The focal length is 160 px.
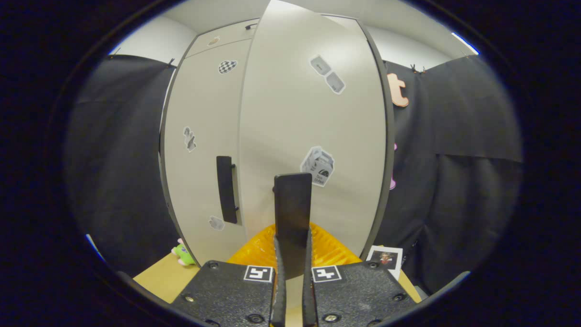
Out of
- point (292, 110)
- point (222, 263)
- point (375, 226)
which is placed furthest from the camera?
point (375, 226)

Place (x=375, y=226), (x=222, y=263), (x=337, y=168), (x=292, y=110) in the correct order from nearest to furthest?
(x=222, y=263), (x=292, y=110), (x=337, y=168), (x=375, y=226)

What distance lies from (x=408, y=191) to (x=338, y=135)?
3.008 ft

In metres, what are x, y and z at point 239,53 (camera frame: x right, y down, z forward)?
(-0.123, -0.298, 0.261)

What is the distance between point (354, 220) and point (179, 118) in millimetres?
446

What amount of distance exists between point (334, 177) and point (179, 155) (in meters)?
0.34

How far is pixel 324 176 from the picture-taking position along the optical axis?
7.70 inches

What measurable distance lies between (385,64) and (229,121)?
112.7 cm

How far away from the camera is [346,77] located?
7.31 inches

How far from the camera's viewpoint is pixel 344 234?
238 mm

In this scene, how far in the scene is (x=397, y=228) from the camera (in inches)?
31.31

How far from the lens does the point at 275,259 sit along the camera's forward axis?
3.02 inches

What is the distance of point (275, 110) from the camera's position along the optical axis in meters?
0.16

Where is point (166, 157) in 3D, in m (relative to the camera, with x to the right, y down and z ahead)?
(-0.311, -0.019, 0.292)

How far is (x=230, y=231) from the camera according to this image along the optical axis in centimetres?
31.5

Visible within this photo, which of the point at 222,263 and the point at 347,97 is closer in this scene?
the point at 222,263

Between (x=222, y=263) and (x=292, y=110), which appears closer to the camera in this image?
(x=222, y=263)

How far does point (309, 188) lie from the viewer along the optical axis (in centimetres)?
13.0

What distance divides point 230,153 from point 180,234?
1.169 feet

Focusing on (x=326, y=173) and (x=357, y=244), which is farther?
(x=357, y=244)

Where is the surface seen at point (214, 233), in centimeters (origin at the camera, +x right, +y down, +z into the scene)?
(-19.6, 20.3, 32.2)

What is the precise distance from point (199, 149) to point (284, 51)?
266mm

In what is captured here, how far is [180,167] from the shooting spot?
0.970 ft
